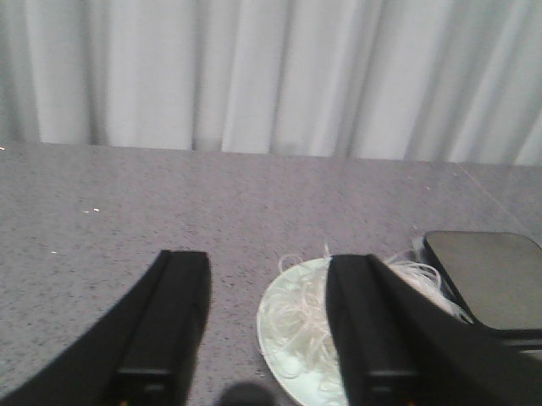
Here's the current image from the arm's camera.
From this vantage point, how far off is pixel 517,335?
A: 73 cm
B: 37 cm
B
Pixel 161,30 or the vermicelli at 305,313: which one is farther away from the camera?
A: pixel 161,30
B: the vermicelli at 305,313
A
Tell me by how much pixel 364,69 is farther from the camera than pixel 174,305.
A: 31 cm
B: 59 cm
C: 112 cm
B
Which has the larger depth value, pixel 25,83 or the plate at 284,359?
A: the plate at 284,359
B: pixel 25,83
B
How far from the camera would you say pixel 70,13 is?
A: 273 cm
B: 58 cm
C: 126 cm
B
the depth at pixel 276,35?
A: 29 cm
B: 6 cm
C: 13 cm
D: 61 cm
D
